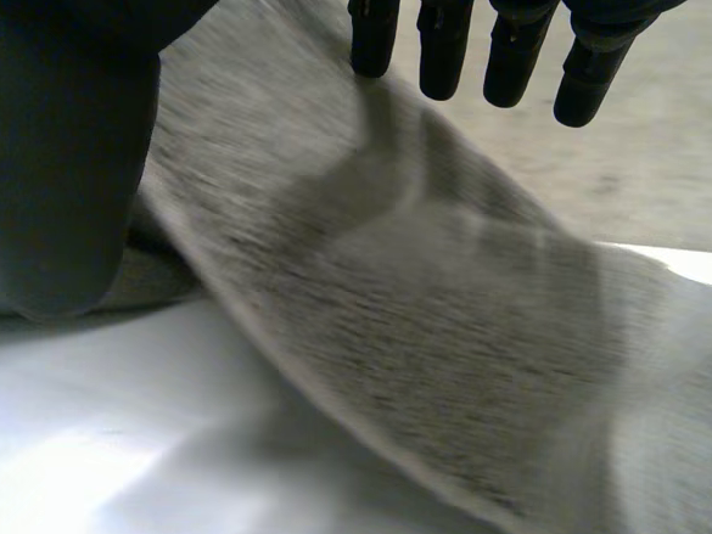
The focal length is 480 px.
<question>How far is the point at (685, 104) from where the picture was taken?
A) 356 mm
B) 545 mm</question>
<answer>B</answer>
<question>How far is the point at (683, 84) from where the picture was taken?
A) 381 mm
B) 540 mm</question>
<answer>B</answer>
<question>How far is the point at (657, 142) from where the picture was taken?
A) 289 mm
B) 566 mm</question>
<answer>B</answer>
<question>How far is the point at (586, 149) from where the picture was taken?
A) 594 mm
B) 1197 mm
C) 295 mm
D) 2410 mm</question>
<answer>A</answer>
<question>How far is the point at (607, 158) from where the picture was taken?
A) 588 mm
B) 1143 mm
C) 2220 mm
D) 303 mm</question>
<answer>A</answer>
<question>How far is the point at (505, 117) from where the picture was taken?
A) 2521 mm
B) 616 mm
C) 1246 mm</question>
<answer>B</answer>
